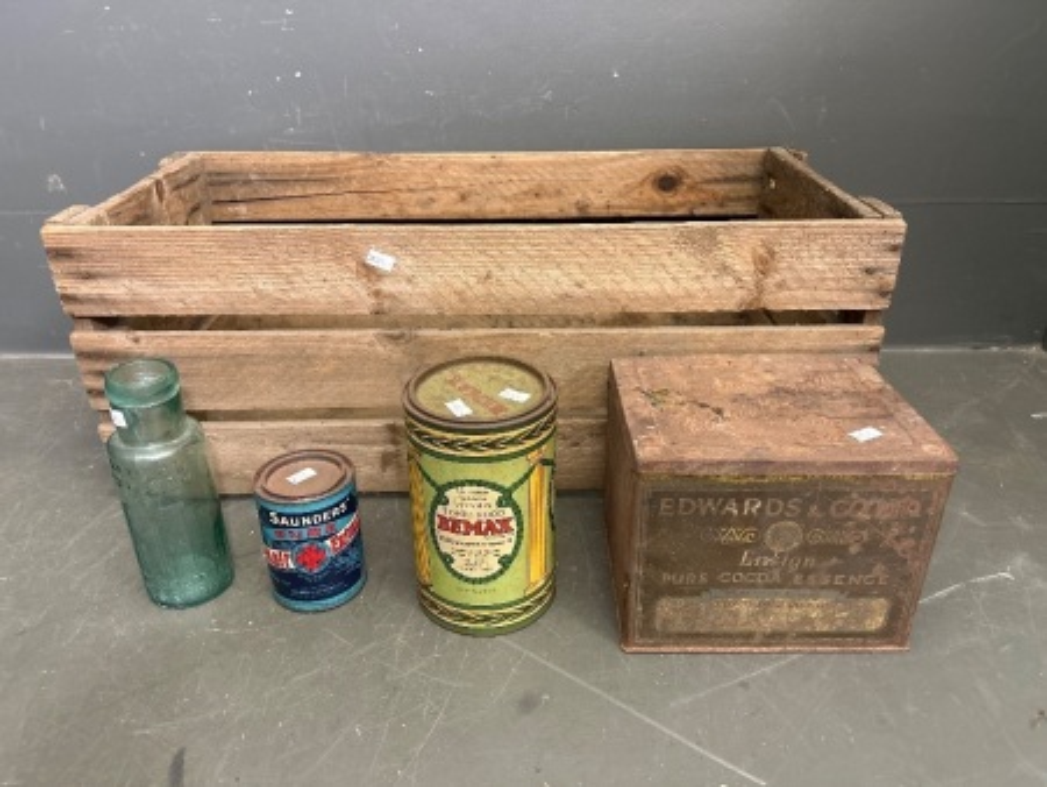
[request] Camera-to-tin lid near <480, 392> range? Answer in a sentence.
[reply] The camera is separated from the tin lid near <480, 392> by 766 mm.
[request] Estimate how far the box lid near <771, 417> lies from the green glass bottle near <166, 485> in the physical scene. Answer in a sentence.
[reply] The 3D distance between the green glass bottle near <166, 485> and the box lid near <771, 417> comes to 417 mm.
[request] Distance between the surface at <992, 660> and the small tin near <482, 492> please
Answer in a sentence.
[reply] In the real scene, the surface at <992, 660> and the small tin near <482, 492> are separated by 362 mm, point to point.
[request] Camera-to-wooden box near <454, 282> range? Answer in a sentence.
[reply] The distance between the lens and the wooden box near <454, 282> is 839 mm.
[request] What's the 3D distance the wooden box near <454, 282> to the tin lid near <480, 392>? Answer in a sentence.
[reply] A straight line from the wooden box near <454, 282> to the tin lid near <480, 392> would be 111 mm long.
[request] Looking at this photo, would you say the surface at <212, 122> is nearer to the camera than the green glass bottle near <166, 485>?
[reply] no
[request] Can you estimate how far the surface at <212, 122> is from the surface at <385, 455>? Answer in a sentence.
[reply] From the surface at <385, 455> to the surface at <212, 122> it is 412 mm.
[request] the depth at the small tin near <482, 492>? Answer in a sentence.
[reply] The range from the camera to the small tin near <482, 492> is 738 mm.
